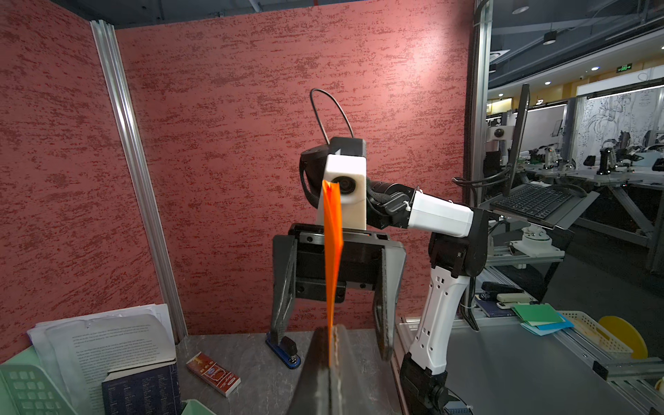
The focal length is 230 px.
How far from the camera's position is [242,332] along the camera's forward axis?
866mm

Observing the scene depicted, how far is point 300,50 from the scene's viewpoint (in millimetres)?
663

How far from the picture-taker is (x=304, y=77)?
678mm

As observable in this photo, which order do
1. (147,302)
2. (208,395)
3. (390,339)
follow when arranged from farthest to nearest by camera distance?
(147,302), (208,395), (390,339)

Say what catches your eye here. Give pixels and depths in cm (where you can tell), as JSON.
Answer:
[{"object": "blue stapler", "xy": [283, 346]}, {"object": "small red box", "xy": [213, 373], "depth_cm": 67.0}]

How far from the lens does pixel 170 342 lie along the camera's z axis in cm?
50.9

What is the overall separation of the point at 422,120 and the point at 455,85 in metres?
0.12

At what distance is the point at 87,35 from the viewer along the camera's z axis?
0.60m

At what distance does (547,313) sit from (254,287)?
984 millimetres

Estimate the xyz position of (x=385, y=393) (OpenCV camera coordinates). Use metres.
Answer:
(0.142, 0.448, 0.596)

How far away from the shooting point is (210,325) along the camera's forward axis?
2.826 feet

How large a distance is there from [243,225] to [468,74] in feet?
2.64

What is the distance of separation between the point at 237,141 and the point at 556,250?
147.3 centimetres

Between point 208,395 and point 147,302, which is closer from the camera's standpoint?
point 208,395

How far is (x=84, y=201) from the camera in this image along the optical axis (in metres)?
0.58

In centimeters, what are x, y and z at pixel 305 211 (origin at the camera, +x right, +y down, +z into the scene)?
(-7.8, 1.6, 76.4)

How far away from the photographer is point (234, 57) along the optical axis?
0.67 metres

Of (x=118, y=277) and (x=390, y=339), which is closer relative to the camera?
(x=390, y=339)
